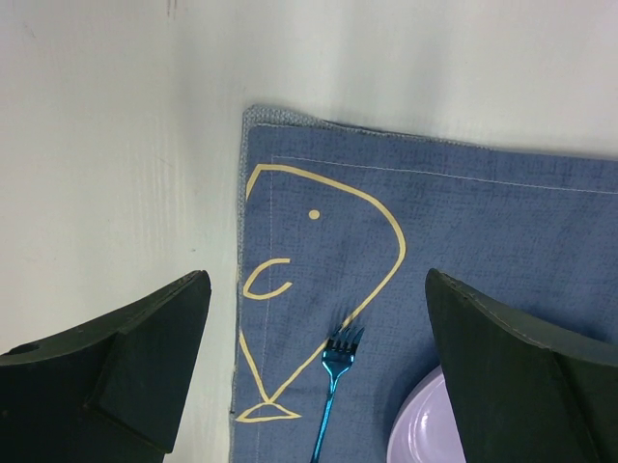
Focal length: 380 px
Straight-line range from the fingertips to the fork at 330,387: 17.3 cm.
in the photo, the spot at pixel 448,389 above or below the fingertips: Below.
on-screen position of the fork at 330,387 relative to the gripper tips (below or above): Below.
